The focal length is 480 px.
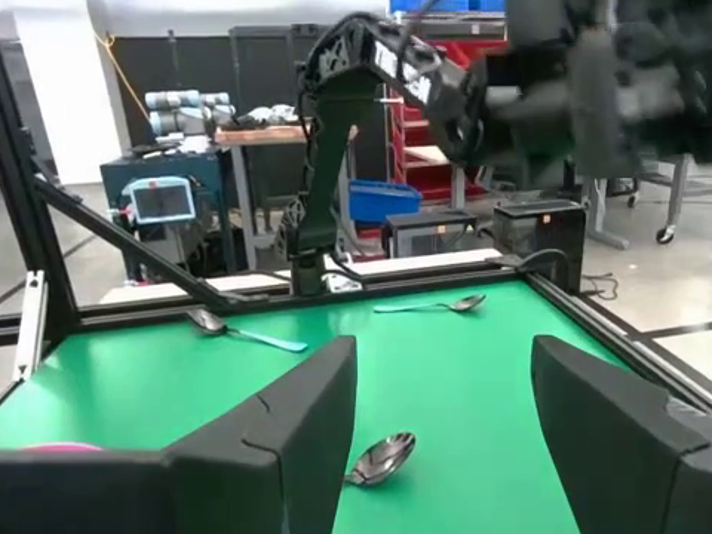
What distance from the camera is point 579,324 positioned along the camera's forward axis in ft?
2.107

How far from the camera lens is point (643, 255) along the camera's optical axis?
3.229 metres

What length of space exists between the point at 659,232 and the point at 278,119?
295.1 cm

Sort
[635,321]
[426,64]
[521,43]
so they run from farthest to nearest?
[635,321], [426,64], [521,43]

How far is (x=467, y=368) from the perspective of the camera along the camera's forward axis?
1.883ft

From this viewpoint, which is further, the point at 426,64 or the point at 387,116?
the point at 387,116

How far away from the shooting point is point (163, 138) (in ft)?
8.805

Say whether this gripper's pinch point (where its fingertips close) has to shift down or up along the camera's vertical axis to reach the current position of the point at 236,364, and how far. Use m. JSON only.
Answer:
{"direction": "down", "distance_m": 0.105}

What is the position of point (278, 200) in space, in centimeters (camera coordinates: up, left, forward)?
(40.7, 47.3, 303.2)

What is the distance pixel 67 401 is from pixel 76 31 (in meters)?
4.811

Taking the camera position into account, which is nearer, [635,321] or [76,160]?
[635,321]

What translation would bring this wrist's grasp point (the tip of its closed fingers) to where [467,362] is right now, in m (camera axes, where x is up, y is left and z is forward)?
(-0.099, -0.119, 0.477)

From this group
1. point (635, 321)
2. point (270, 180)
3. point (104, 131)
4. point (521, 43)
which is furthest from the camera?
point (104, 131)

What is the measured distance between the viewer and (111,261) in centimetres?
353.0

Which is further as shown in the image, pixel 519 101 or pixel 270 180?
pixel 270 180

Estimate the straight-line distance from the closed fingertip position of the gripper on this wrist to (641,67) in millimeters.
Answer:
179

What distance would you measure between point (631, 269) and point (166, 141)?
293.5cm

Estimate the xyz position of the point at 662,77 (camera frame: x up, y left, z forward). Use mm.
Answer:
(83, -134, 198)

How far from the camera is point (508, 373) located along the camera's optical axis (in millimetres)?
556

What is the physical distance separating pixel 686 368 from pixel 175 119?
2.745 m

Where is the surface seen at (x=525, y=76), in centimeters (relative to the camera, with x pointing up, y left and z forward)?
(12.0, -10.7, 29.4)

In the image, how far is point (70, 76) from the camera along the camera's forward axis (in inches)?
175.49

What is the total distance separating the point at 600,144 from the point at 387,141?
3.908 meters

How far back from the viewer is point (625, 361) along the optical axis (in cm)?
54.6

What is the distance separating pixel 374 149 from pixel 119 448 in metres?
3.735

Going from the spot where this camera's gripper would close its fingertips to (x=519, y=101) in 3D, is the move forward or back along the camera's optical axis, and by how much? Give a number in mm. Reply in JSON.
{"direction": "forward", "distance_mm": 188}

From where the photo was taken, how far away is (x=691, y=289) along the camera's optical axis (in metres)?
2.641
